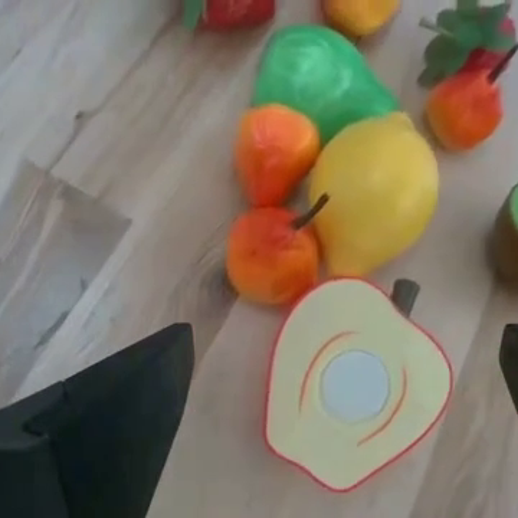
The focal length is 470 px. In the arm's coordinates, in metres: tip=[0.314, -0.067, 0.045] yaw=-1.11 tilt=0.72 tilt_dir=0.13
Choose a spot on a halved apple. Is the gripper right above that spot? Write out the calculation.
Halved apple: at (360, 369)
Where the gripper would land: (327, 357)
Error right in the image ≈ 0.010 m
Error up in the image ≈ -0.003 m
Image right, in the arm's axes = (cos(yaw), sin(yaw)) = (cos(-1.11), sin(-1.11)) = (0.445, -0.896)
Image up, in the arm's axes = (-sin(yaw), cos(yaw)) = (0.896, 0.445)
Move = error right × image right + error up × image up = 0.010 × (0.445, -0.896) + (-0.003) × (0.896, 0.445) = (0.002, -0.010) m
Goal = tip + move = (0.314, -0.067) + (0.002, -0.010) = (0.316, -0.077) m
Length of the move = √(0.002² + (-0.010)²) = 0.010 m
Lined up (within 0.02 m)? 0.010 < 0.02, so yes
